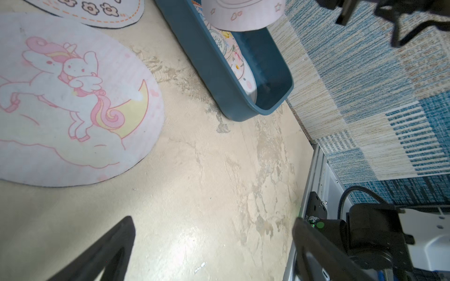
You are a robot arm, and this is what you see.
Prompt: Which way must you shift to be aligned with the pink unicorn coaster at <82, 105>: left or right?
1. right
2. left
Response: 2

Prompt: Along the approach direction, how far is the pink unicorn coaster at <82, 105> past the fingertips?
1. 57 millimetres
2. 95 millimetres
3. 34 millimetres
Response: 2

